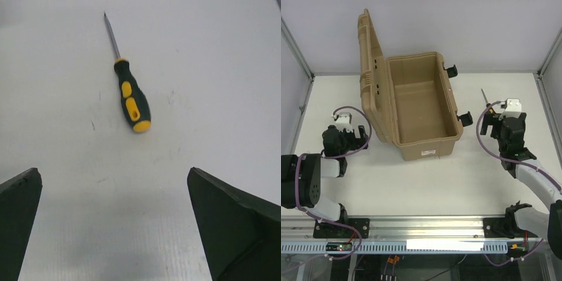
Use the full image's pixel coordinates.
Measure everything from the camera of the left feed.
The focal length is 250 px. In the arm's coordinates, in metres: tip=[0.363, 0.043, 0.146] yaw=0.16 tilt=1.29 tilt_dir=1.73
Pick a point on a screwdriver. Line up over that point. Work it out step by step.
Screwdriver: at (132, 96)
Spot straight below the gripper: (118, 206)
Gap right in the picture ≈ 0.017 m
Gap up in the picture ≈ 0.118 m
Picture right, in the arm's axes = (cos(yaw), sin(yaw)) = (cos(0.16), sin(0.16)) = (0.987, 0.159)
Picture up, in the arm's axes = (-sin(yaw), cos(yaw)) = (-0.159, 0.987)
Move = gap right × picture right + gap up × picture up = 0.017 × (0.987, 0.159) + 0.118 × (-0.159, 0.987) = (-0.002, 0.119) m
New position = tip + move = (0.363, 0.043) + (-0.002, 0.119) = (0.361, 0.162) m
Length of the move = √((-0.002)² + 0.119²) = 0.119 m
Lined up to begin with (within 0.02 m)? 0.119 ≥ 0.02, so no
